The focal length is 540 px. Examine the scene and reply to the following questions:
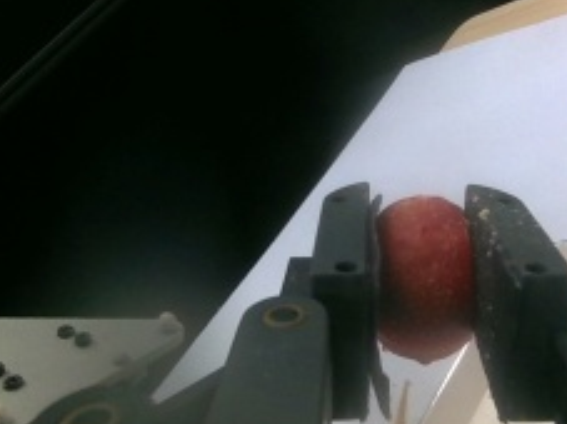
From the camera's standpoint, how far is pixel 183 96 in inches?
45.68

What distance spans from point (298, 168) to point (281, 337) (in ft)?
3.767

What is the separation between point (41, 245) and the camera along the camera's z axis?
108.9 cm

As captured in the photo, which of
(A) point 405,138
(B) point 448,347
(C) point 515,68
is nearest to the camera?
(B) point 448,347

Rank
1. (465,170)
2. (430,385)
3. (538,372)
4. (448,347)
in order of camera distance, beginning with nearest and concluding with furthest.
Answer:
(538,372) → (448,347) → (430,385) → (465,170)

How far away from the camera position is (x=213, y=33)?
46.43 inches

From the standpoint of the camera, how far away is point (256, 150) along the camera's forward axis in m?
1.188

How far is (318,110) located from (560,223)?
0.992 meters

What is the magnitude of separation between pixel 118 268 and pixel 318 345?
1.103 m

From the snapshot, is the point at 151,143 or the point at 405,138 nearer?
the point at 405,138

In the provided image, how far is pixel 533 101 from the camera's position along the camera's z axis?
351mm

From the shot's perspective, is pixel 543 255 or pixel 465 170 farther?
pixel 465 170

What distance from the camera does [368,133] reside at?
0.556 m

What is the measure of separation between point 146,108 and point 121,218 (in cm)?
22.5

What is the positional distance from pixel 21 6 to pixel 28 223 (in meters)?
0.411

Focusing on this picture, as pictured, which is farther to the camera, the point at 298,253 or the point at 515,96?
the point at 298,253

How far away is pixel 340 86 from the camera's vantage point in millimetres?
1233

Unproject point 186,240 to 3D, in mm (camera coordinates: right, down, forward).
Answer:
(-192, 58, 1149)

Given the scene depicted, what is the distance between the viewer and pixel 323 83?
4.019ft

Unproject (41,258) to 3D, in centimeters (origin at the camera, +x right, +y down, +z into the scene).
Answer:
(-44.1, 8.5, 108.8)

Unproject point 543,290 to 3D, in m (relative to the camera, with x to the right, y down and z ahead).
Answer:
(0.035, 0.011, 0.069)

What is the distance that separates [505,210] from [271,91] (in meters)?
1.144

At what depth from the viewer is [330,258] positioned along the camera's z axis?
0.080m
